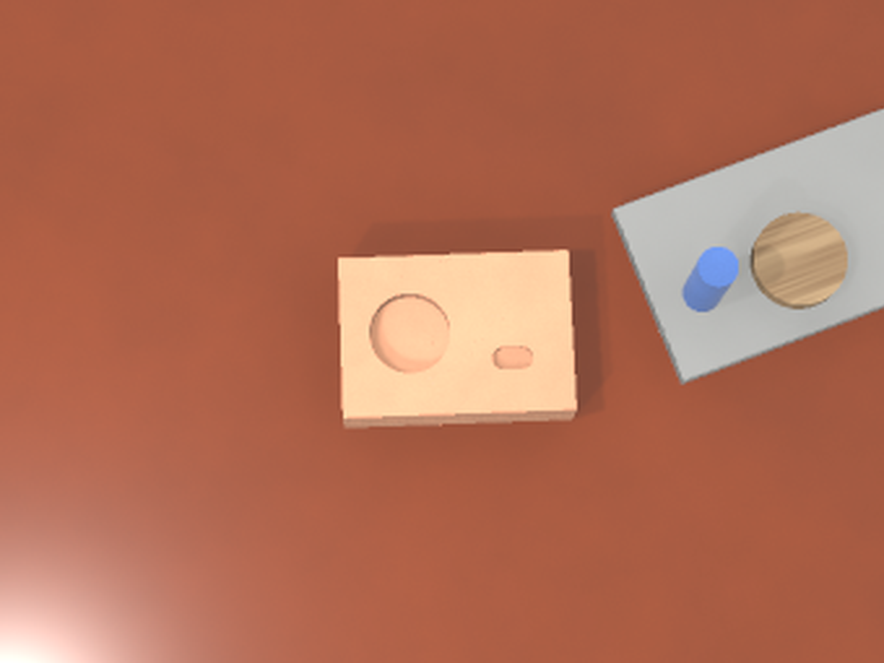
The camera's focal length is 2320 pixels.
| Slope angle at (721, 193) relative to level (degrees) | 0 |
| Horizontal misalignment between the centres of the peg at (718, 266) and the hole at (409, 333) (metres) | 0.104 |
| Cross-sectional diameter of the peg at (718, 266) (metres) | 0.014 |
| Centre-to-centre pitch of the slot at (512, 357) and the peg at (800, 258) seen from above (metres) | 0.107 |
